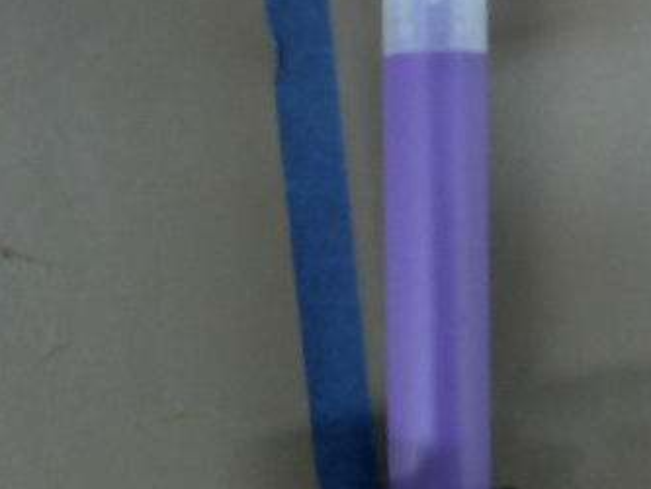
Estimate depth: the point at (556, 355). 5.9 in
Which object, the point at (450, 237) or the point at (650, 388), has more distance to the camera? the point at (650, 388)
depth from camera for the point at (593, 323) 5.9 in
